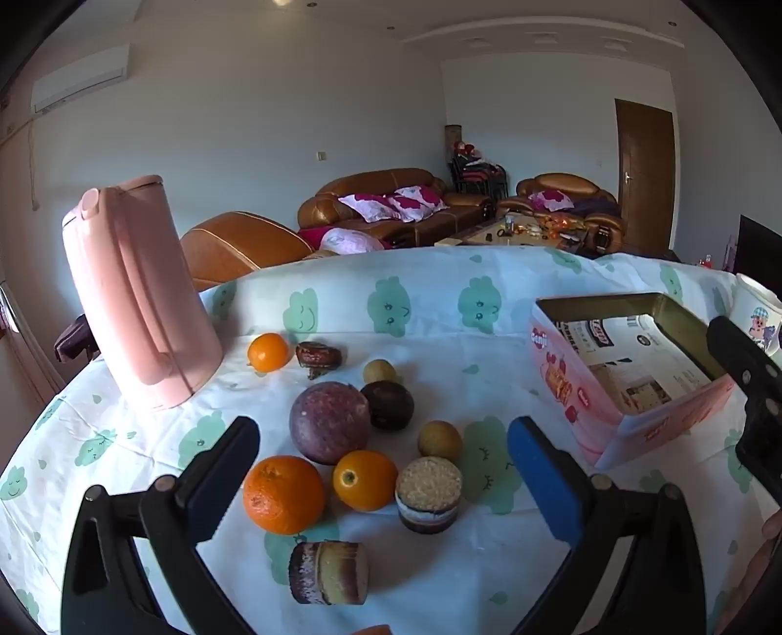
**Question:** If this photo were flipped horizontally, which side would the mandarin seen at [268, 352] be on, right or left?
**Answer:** Right.

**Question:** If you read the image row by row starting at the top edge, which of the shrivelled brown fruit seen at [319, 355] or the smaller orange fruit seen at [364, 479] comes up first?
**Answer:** The shrivelled brown fruit.

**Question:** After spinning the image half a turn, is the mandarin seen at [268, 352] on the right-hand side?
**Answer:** Yes.

